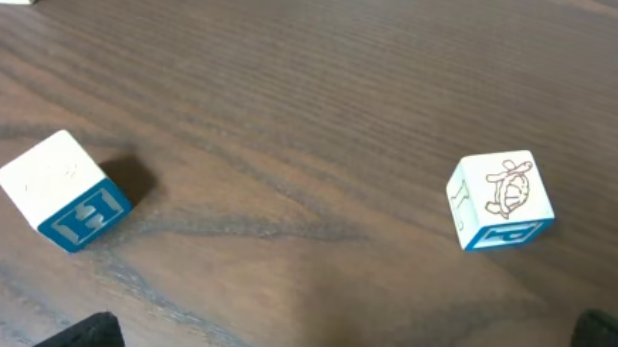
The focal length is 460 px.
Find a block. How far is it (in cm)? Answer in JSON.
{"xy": [71, 203], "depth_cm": 16.7}
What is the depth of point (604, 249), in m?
0.197
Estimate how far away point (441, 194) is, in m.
0.206
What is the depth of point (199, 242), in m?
0.192
